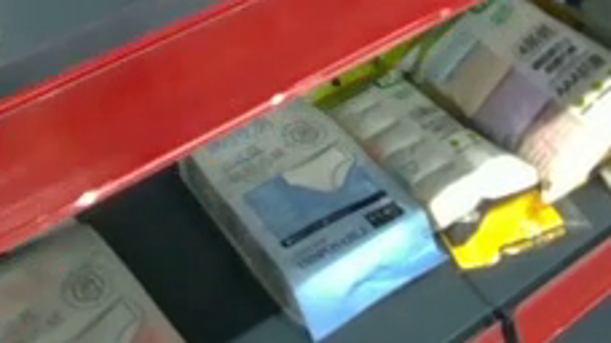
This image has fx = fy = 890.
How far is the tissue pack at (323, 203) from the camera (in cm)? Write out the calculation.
Actual size ≈ 12.4 cm
Edge pixels: (247, 260), (374, 165)
Size in pixels = √((374 − 247)² + (260 − 165)²) = 159 px
Distance from the camera = focal length × actual size ÷ size in pixels = 890 × 12.4 ÷ 159 = 69.4 cm
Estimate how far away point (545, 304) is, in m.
0.669
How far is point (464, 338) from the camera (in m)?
0.639
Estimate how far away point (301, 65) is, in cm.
29.4
